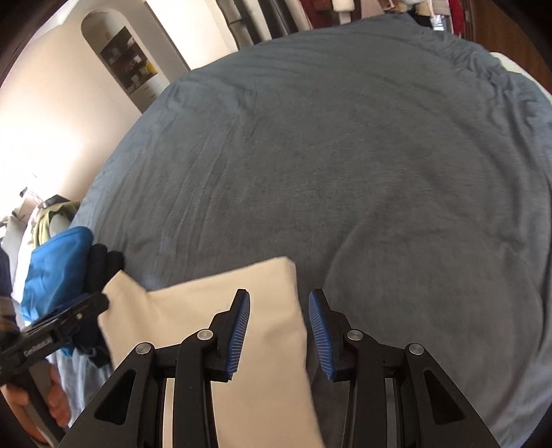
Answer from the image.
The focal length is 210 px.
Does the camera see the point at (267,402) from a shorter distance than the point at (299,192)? yes
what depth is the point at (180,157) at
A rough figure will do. ~34 cm
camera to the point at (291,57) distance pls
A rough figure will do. ~46 cm
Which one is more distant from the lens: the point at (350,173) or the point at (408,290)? the point at (350,173)
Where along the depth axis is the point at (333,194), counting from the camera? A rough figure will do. ~20 cm
